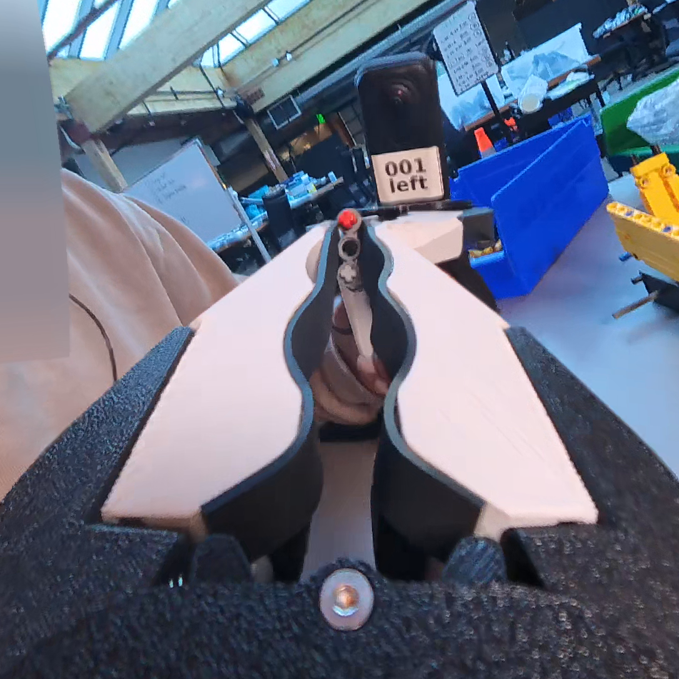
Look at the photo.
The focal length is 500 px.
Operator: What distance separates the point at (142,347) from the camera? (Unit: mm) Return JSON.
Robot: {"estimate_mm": 345}
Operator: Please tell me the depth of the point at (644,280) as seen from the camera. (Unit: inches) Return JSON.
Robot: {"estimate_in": 13.8}
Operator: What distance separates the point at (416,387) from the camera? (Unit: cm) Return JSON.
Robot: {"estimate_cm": 8.3}
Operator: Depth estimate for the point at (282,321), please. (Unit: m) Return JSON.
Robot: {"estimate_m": 0.096}
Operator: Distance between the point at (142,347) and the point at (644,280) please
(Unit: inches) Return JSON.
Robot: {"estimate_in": 13.9}
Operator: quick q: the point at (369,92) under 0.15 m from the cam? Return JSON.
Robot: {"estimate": false}
